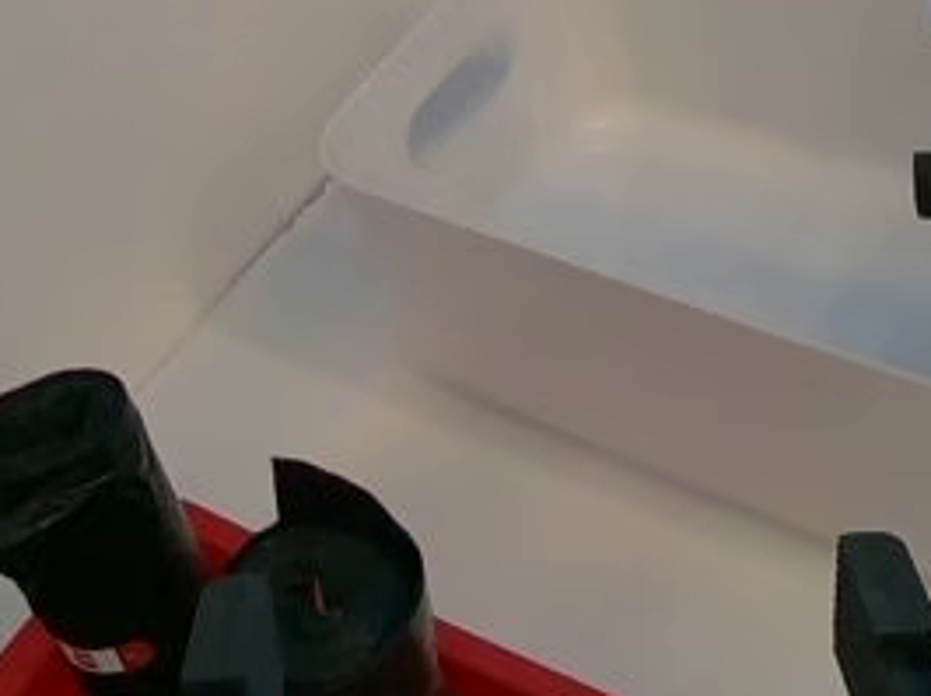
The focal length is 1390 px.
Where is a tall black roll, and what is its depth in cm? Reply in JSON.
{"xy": [54, 463], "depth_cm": 34.4}
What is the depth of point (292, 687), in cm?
29.5
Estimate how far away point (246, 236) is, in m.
0.616
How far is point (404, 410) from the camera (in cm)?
54.8
